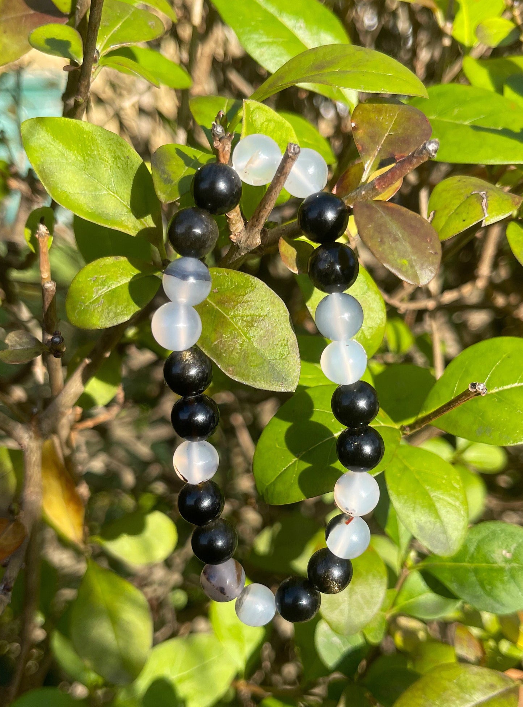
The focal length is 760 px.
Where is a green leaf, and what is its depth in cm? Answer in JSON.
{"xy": [344, 72], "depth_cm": 11.9}
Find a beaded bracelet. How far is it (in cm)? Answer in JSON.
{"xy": [204, 411], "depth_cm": 13.1}
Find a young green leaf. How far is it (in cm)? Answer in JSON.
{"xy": [307, 447], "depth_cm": 13.8}
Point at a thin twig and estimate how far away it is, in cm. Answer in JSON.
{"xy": [446, 408], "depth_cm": 13.3}
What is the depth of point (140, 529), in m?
0.179
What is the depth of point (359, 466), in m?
0.130
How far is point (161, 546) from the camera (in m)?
0.178
